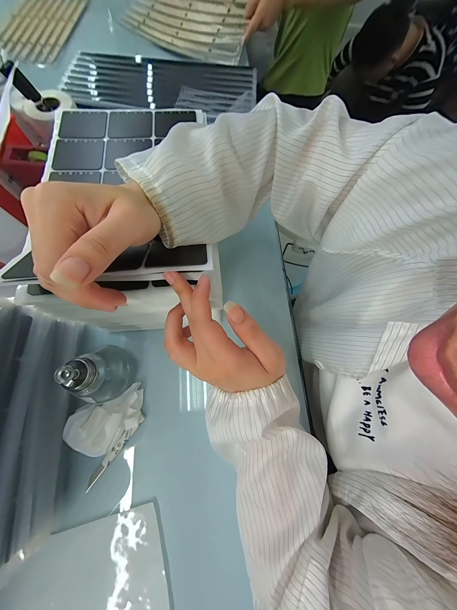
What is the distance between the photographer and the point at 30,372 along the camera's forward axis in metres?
0.247

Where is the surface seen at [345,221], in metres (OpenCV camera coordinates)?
(0.137, -0.098, 0.237)

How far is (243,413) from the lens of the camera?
186 millimetres

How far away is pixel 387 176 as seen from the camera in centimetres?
18.9

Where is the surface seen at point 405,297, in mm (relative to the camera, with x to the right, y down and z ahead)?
(178, -7, 203)

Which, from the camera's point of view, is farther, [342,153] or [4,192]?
[4,192]

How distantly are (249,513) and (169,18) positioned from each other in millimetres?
1163

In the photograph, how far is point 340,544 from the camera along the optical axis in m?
0.206

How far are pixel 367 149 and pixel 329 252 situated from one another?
0.112m

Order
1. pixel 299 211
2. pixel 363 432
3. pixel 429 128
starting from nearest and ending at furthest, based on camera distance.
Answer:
pixel 429 128
pixel 363 432
pixel 299 211

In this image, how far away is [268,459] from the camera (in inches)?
7.97

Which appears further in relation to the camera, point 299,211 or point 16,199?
point 16,199

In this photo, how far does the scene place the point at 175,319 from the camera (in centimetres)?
18.3

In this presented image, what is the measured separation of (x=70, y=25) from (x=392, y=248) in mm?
1124

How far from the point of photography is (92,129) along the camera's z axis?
27.6 centimetres

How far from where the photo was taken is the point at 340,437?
0.814 feet

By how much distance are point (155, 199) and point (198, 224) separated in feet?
0.152

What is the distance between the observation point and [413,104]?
97.8 cm

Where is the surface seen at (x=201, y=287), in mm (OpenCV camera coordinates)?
(-23, -15, 173)

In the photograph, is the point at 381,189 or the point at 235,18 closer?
the point at 381,189

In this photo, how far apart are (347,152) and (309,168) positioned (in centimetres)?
3.8

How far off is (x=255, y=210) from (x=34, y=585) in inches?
21.60

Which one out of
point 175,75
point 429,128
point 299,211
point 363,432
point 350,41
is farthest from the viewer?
point 350,41
